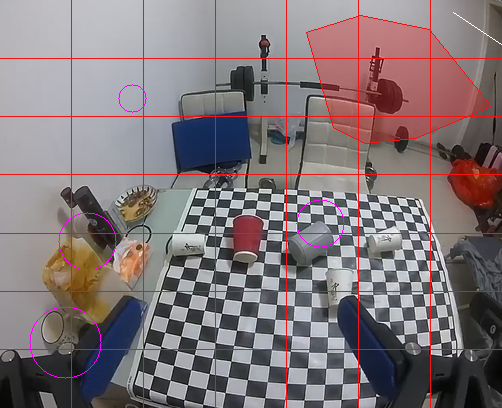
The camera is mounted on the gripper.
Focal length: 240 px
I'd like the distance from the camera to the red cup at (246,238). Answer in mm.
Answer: About 637 mm
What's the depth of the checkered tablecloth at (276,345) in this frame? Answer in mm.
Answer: About 493 mm
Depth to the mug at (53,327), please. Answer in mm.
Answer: About 421 mm
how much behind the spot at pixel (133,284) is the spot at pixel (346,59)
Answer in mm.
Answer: About 1319 mm
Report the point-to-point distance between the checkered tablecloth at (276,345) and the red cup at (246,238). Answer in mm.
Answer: About 286 mm
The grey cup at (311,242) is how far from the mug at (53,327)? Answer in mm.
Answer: About 740 mm
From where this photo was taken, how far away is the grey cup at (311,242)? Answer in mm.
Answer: About 606 mm
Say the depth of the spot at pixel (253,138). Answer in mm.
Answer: About 2515 mm
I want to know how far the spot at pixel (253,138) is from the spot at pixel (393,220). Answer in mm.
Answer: About 1982 mm
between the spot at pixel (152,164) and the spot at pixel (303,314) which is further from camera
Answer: The spot at pixel (152,164)
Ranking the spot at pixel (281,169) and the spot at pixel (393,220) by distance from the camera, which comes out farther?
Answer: The spot at pixel (281,169)
